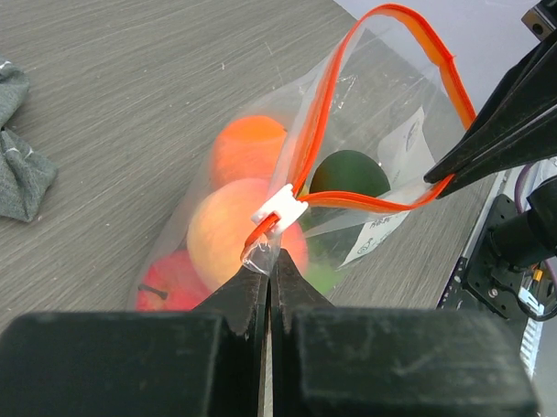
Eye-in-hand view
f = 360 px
What's the camera's distance to the point at (x=482, y=187)?
(a) 351 mm
(b) 550 mm
b
Quick one: depth of the point at (x=55, y=140)?
(a) 171 mm
(b) 340 mm
(c) 86 mm
b
Tell me the depth offset from the point at (x=27, y=160) to the point at (x=400, y=228).
(a) 133 mm
(b) 72 mm
a
Camera-to-point at (x=306, y=142) range?
(a) 267 mm
(b) 1097 mm
(c) 132 mm
(d) 541 mm
c
Guess how far the point at (x=33, y=344) is from the lens.
(a) 32 mm
(b) 141 mm
(c) 67 mm
(d) 298 mm
a
What's the depth to the point at (x=185, y=147)?
(a) 233 mm
(b) 389 mm
(c) 651 mm
b
